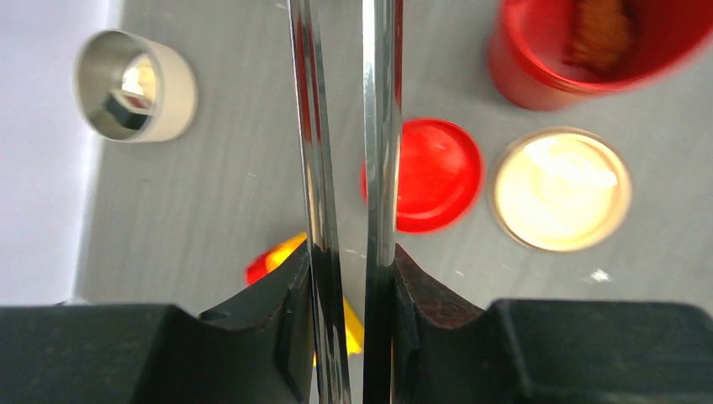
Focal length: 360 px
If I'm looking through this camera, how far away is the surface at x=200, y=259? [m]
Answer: 0.467
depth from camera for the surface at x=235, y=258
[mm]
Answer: 451
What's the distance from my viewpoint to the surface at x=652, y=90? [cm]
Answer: 30.4
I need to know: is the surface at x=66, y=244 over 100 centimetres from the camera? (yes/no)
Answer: no
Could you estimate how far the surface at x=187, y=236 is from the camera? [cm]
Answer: 46.8
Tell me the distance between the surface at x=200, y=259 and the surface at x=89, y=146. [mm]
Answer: 222
